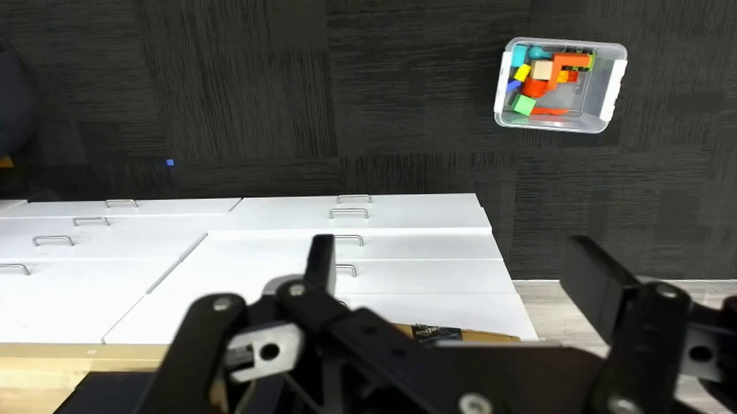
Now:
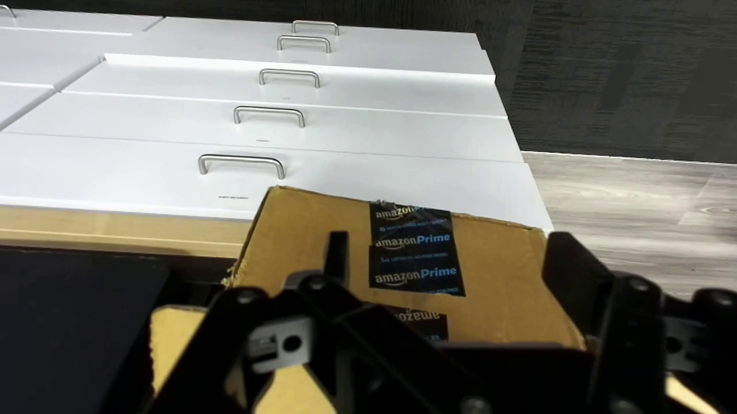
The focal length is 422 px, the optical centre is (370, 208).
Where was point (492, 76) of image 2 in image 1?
[488, 227]
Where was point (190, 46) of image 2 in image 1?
[265, 220]
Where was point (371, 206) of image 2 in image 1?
[412, 327]
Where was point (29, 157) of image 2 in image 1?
[174, 310]
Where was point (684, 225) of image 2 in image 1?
hidden
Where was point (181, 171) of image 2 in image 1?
hidden
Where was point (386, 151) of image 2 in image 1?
[416, 290]
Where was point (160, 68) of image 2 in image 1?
[247, 238]
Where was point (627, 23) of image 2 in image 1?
[593, 176]
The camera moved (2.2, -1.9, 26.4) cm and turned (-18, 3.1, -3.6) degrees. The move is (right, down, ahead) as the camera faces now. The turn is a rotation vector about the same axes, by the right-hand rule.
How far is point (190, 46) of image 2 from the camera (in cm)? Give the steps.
In image 1: (265, 220)
Lens distortion: small
Corrected for the turn = (265, 220) rotated by (18, -3.1, 3.6) degrees = (239, 75)
Shift in x = 239 - 190 = 49 px
Pixels from centre = 239 - 370 = -131 px
Depth = (focal length × move right - pixels from centre × move ahead) / shift = (422 × 2.2 - (-131) × 26.4) / 49 = (928.4 - (-3458.4)) / 49 = 4386.8 / 49 = 89.5 cm
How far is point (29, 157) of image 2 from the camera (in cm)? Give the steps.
In image 1: (174, 310)
Lens distortion: small
Corrected for the turn = (174, 310) rotated by (18, -3.1, 3.6) degrees = (148, 163)
Shift in x = 148 - 29 = 119 px
Pixels from centre = 148 - 370 = -222 px
Depth = (focal length × move right - pixels from centre × move ahead) / shift = (422 × 2.2 - (-222) × 26.4) / 119 = (928.4 - (-5860.8)) / 119 = 6789.2 / 119 = 57.1 cm
